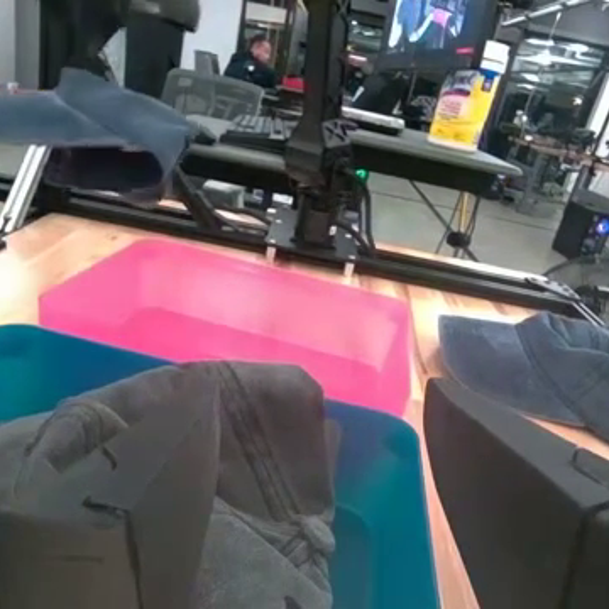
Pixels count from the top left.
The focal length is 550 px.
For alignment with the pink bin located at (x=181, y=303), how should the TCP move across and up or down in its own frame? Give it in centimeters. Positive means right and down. (-10.1, 12.1)
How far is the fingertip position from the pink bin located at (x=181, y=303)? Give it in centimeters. 41.7
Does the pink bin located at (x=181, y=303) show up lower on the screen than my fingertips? no
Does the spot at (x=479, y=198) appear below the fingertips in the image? no
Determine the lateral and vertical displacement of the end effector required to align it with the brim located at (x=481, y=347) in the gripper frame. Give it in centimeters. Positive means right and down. (17.8, 15.7)
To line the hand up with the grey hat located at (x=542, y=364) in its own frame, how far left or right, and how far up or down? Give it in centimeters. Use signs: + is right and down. (22.5, 16.2)
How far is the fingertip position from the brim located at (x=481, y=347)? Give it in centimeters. 43.5
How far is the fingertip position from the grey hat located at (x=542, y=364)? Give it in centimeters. 44.0
